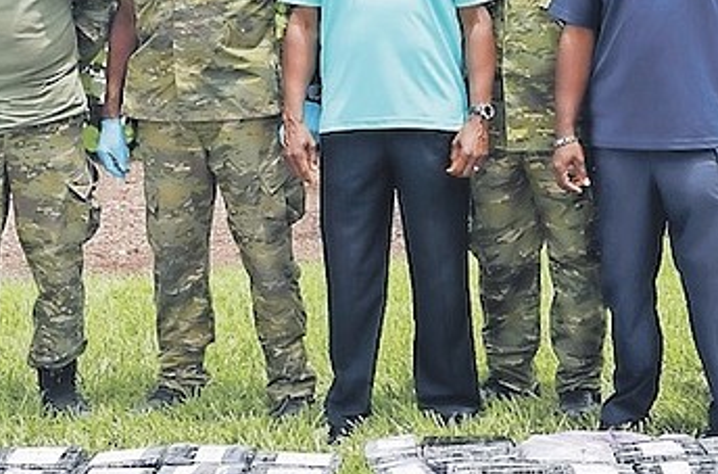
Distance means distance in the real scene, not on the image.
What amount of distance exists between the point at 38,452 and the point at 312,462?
946mm

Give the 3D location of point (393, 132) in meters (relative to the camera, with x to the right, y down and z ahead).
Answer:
(0.12, -0.36, 5.01)

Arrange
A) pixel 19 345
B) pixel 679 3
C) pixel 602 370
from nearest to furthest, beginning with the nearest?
pixel 679 3 < pixel 602 370 < pixel 19 345

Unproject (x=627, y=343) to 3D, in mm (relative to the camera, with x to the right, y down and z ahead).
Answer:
(940, 372, 5085)

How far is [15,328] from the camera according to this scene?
7.02 m

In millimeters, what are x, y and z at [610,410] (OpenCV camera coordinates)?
(899, 618, 5202)

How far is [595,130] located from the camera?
4.97 meters

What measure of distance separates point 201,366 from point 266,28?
1362mm

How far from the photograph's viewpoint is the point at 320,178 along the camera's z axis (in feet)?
17.3

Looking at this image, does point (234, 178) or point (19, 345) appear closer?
point (234, 178)

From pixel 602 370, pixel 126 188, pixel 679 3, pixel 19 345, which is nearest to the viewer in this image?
pixel 679 3

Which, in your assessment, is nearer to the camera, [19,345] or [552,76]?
[552,76]

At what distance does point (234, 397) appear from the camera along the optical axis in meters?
5.69

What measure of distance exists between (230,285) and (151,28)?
278 centimetres

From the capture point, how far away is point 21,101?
17.3ft

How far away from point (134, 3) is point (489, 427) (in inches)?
80.2

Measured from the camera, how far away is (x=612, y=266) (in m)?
5.03

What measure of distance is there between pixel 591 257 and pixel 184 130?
1.56m

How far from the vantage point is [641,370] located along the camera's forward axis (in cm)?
511

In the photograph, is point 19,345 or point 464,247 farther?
point 19,345

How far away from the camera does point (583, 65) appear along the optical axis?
4.97 m

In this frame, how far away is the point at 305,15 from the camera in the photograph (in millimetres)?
5084

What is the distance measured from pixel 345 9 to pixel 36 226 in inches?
56.3
